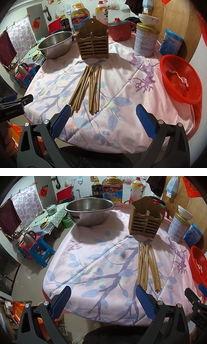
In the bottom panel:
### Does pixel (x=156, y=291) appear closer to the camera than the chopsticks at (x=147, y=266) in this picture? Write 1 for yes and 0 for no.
1

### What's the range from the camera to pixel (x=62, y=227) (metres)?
1.645 m

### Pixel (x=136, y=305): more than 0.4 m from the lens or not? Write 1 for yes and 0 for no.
0

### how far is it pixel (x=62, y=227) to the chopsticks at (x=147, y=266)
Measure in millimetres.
2048 mm

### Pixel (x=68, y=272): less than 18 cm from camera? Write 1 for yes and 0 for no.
0

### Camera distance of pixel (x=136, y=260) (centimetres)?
28.4 cm

